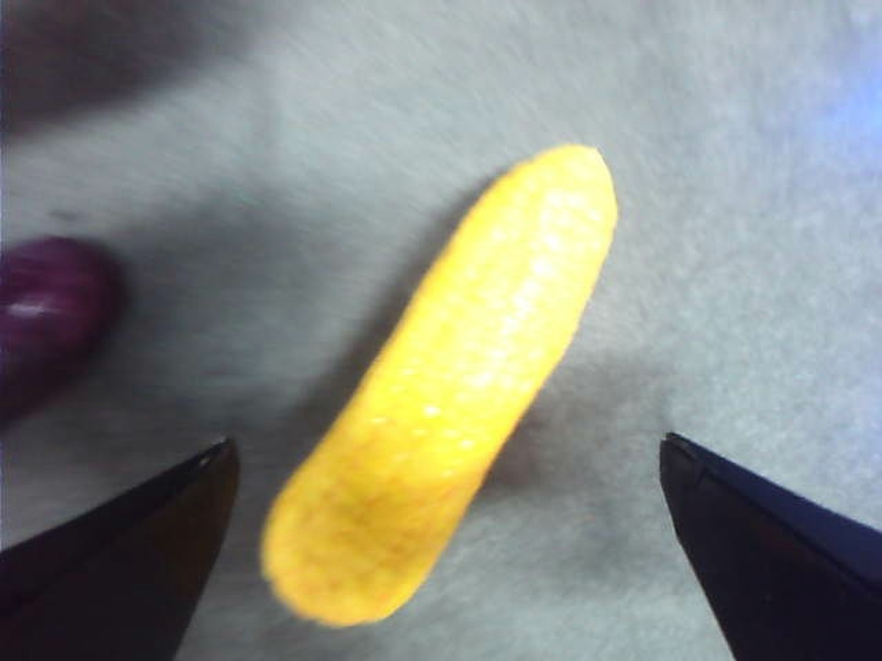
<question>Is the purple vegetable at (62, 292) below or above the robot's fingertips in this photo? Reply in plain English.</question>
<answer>The purple vegetable at (62, 292) appears above the robot's fingertips in the photo.</answer>
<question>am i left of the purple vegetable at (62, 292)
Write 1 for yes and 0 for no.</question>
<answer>0</answer>
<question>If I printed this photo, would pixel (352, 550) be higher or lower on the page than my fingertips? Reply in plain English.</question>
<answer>Pixel (352, 550) is lower in the photo.</answer>
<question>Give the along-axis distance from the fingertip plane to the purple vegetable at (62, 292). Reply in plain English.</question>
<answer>The purple vegetable at (62, 292): 5.6 cm.</answer>
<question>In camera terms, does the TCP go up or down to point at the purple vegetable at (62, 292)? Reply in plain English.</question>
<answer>Up, as the camera sees it.</answer>
